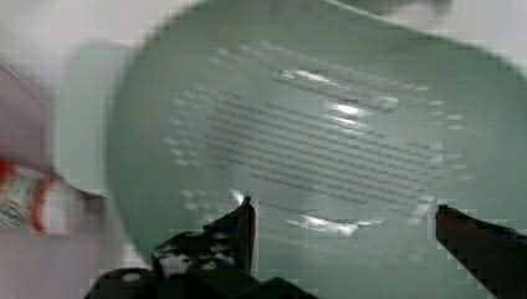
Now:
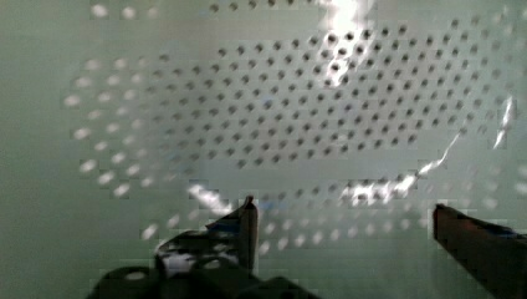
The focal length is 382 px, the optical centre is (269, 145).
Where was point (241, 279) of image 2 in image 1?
on the gripper
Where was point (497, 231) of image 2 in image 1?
on the gripper
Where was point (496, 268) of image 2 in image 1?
on the gripper
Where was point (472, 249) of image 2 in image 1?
on the gripper
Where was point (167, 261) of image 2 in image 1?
on the gripper
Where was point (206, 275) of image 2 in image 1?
on the gripper
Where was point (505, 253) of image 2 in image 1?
on the gripper
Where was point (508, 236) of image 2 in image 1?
on the gripper
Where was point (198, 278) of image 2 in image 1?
on the gripper
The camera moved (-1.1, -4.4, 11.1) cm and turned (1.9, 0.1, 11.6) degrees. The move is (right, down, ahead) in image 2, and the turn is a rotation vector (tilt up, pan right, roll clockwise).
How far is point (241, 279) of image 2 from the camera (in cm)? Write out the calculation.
Match in image 1: it moves with the camera, so can't triangulate
Estimated depth ≈ 9.6 cm
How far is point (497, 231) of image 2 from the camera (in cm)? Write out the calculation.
Match in image 1: it moves with the camera, so can't triangulate
Estimated depth ≈ 13.1 cm
